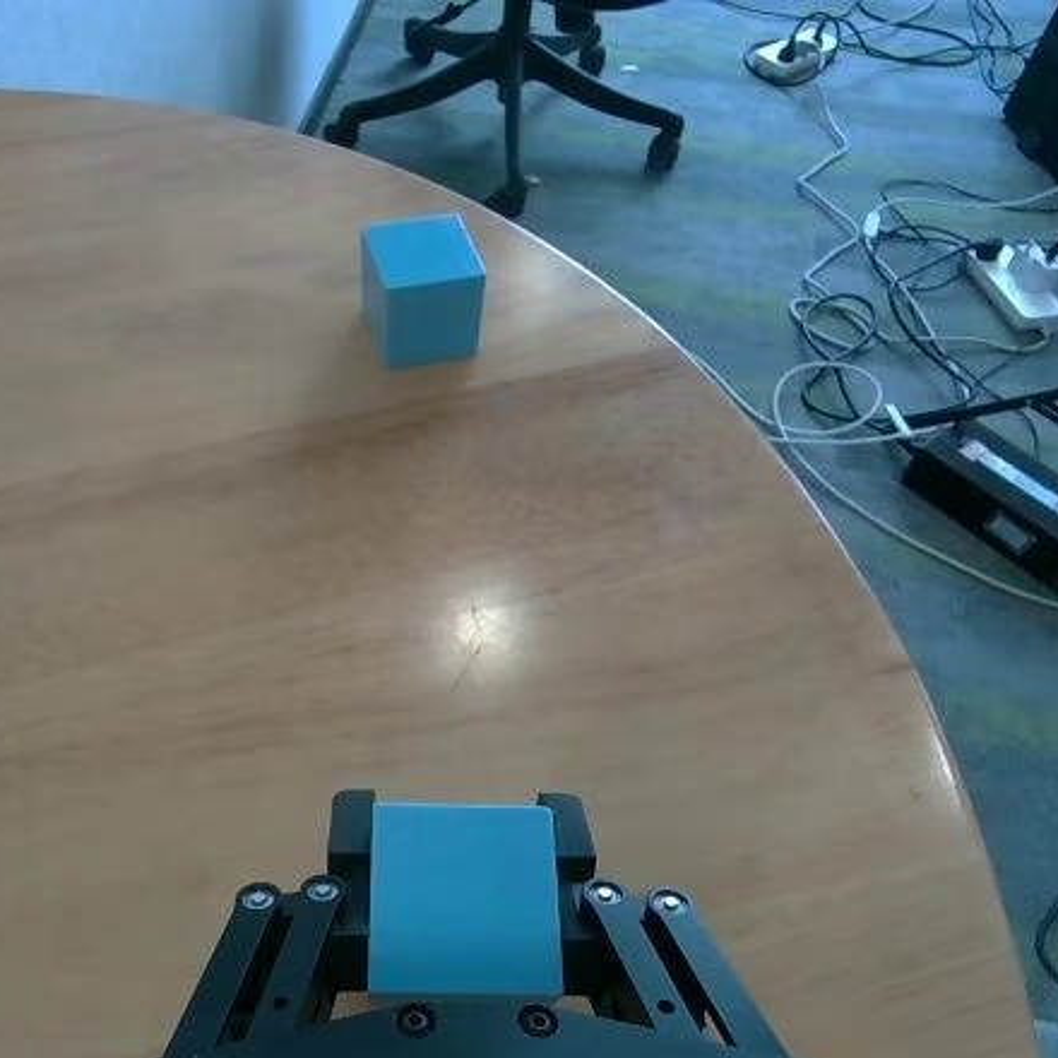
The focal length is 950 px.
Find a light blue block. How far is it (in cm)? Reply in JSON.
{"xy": [421, 265], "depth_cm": 26.8}
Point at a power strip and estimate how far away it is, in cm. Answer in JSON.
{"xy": [1015, 277], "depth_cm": 147.7}
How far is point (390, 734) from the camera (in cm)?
21.7
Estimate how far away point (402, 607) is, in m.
0.24
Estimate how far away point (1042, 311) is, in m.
1.43
